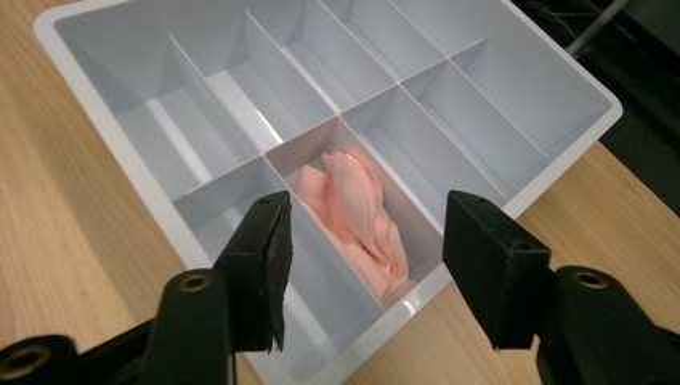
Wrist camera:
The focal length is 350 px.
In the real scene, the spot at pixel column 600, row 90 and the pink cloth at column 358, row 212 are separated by 0.216 m, point to point.
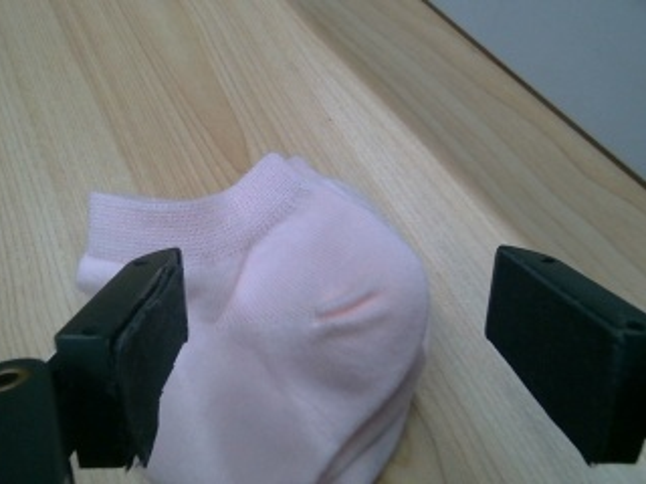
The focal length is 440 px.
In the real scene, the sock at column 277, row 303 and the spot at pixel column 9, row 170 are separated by 0.121 m, point to point.
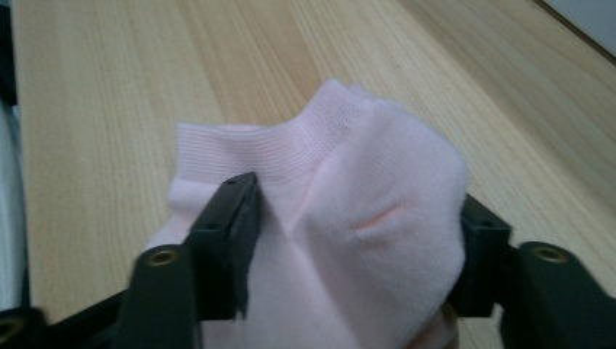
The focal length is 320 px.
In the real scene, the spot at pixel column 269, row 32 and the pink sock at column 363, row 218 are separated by 0.110 m, point to point.
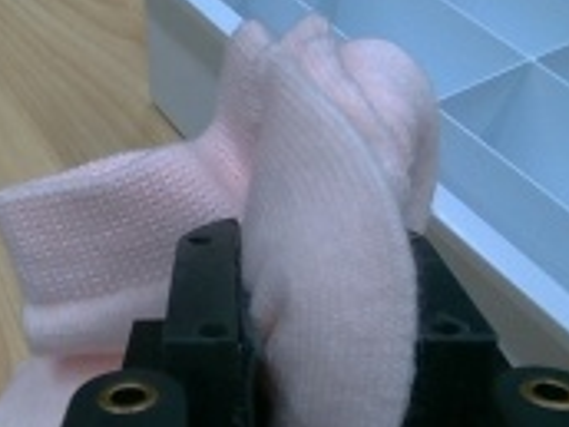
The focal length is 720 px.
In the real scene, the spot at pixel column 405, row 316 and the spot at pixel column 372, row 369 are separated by 0.006 m, point to point.
